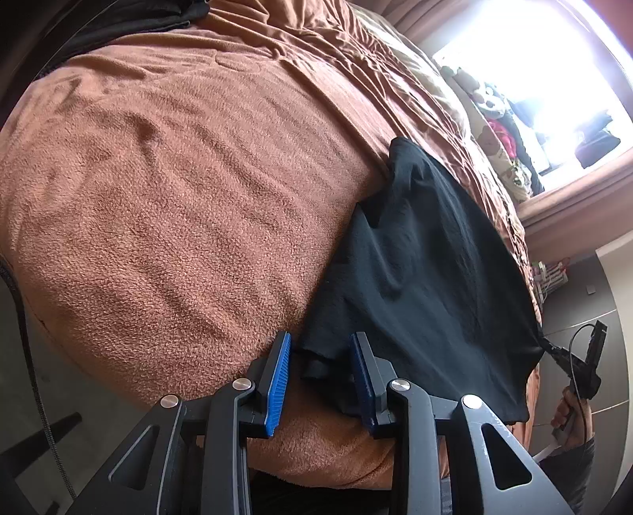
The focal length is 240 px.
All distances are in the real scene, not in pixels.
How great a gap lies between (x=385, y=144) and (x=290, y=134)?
6.52 inches

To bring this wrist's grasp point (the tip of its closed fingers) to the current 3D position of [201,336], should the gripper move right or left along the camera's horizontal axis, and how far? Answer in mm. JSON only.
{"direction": "left", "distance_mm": 50}

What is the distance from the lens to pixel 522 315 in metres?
0.190

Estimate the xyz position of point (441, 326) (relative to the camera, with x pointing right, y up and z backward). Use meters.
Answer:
(0.098, -0.042, -0.171)

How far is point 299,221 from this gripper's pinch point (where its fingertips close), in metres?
0.072

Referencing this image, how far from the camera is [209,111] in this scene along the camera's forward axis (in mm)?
137

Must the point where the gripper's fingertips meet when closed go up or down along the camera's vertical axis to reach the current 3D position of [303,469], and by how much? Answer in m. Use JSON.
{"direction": "down", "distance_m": 0.071}

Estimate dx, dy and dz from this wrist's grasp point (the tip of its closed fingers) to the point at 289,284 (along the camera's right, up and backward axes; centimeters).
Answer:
(-1.5, 2.9, -0.1)

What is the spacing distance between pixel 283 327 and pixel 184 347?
0.051 m

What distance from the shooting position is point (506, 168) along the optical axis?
1.193 metres

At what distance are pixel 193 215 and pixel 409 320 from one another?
0.150 m

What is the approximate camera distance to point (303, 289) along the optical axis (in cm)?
13.6

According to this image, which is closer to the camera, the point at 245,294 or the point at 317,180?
the point at 245,294

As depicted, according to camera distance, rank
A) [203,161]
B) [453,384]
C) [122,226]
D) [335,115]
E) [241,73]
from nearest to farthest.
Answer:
[122,226]
[203,161]
[453,384]
[241,73]
[335,115]

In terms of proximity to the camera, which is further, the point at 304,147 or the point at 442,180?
the point at 442,180

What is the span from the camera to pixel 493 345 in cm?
17.9

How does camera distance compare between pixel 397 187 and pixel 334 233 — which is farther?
pixel 397 187

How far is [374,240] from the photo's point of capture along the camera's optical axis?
0.562ft

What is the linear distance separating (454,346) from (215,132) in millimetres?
240

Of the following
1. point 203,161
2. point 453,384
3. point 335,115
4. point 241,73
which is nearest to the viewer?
point 203,161

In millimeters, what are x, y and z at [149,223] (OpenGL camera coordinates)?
(-79, 24, -93)

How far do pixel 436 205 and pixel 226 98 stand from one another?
217mm

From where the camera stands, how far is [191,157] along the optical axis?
0.388ft

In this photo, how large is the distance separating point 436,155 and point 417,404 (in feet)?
1.726

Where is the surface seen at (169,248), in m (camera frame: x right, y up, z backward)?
(-0.068, 0.012, -0.096)

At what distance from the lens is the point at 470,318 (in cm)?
18.4

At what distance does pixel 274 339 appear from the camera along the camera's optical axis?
109 mm
